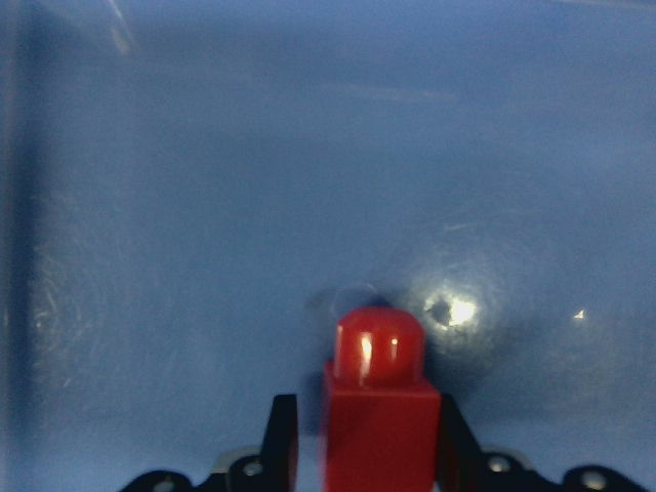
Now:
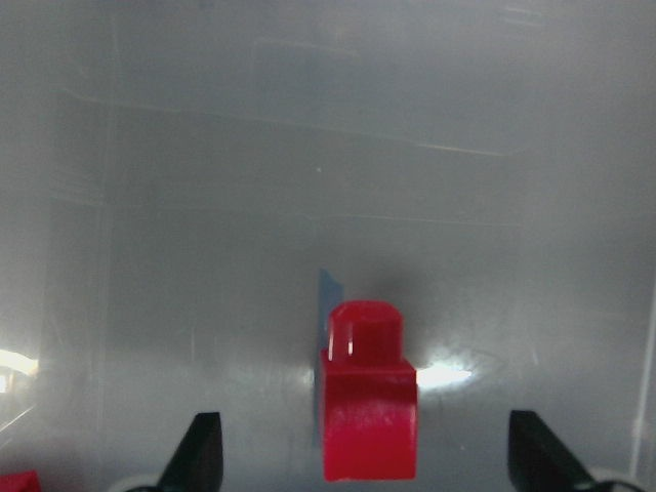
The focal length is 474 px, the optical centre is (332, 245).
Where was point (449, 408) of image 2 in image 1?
out of view
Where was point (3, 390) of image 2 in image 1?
out of view
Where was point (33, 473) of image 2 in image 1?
out of view
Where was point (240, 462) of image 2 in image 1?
out of view
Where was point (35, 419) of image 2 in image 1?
out of view
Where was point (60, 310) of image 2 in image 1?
out of view
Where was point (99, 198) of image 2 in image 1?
out of view
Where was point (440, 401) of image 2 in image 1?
out of view
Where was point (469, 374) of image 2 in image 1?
out of view
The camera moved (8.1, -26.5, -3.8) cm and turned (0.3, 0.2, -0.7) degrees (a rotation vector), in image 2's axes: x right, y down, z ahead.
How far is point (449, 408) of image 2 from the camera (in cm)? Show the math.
Match in image 1: out of view, so can't triangulate
Depth by eye ≈ 19.5 cm
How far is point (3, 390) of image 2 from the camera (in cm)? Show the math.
Match in image 1: out of view, so can't triangulate
Depth by eye ≈ 17.9 cm
